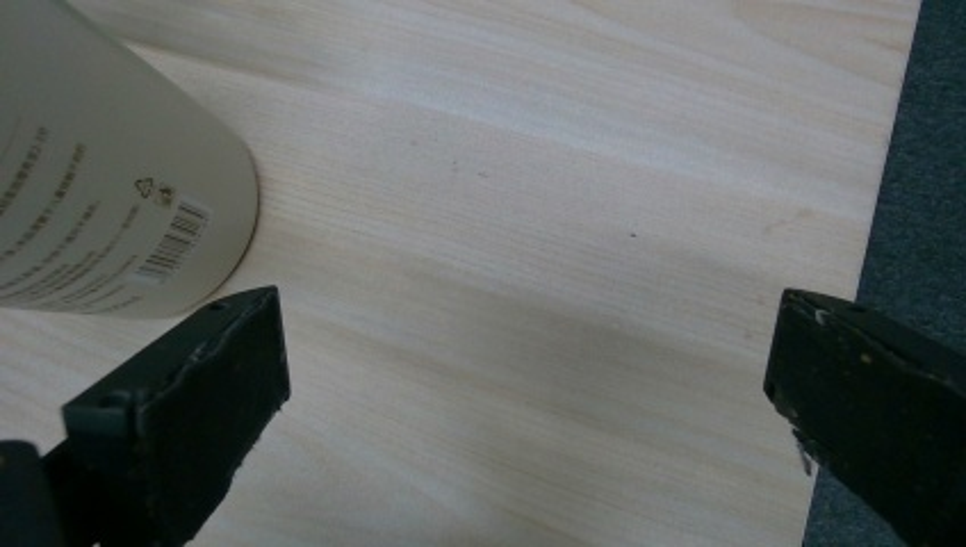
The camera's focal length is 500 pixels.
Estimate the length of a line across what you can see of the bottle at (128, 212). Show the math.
Real size ≈ 7.5 cm
Edges: (128, 51), (128, 315)
Size in pixels = 315 - 51 = 264 px
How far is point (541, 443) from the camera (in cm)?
15.3
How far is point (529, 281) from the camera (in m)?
0.161
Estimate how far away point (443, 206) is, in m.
0.168
